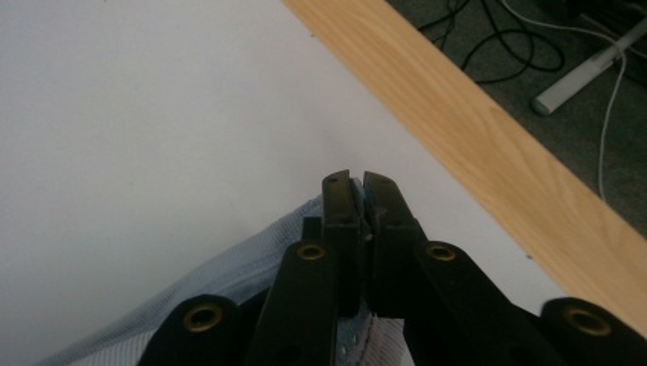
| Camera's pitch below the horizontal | 64 degrees |
